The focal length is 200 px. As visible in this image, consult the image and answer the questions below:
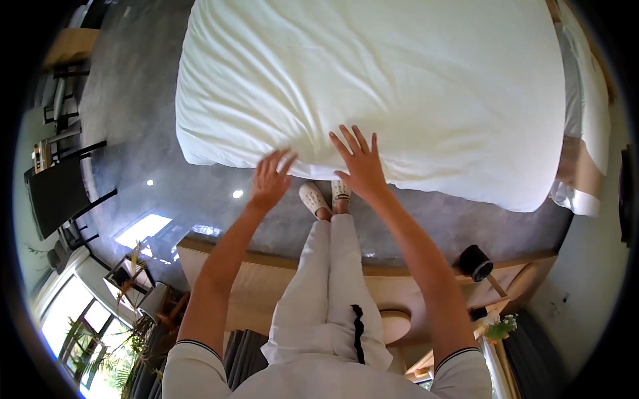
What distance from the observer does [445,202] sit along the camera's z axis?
124.0 cm

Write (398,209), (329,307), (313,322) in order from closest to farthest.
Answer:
(398,209) < (313,322) < (329,307)

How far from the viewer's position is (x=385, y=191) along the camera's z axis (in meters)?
0.436

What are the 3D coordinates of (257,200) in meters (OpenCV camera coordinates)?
(-0.164, 0.011, 0.483)

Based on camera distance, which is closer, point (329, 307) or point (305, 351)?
point (305, 351)

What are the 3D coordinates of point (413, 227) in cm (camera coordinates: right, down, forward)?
(18.4, 6.4, 39.3)

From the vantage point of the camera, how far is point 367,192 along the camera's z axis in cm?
44.8

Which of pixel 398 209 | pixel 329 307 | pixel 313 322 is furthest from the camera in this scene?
pixel 329 307

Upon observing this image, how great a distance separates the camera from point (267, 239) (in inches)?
51.41

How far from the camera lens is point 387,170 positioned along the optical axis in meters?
0.570

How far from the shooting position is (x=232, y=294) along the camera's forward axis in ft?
4.659

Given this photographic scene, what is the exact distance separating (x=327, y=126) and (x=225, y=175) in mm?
912

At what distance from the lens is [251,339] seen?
147.1 centimetres

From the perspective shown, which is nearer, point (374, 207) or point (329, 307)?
point (374, 207)

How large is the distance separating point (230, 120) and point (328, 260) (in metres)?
0.668

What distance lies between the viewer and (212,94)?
500 mm

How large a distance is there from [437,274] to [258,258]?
1284 mm

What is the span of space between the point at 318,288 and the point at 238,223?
40.6 centimetres

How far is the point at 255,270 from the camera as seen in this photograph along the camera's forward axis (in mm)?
1291

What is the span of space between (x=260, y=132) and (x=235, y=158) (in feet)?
0.463

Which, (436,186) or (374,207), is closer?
(374,207)

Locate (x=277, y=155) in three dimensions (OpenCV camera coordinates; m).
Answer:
(-0.119, -0.105, 0.507)

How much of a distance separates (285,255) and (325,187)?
23.35 inches
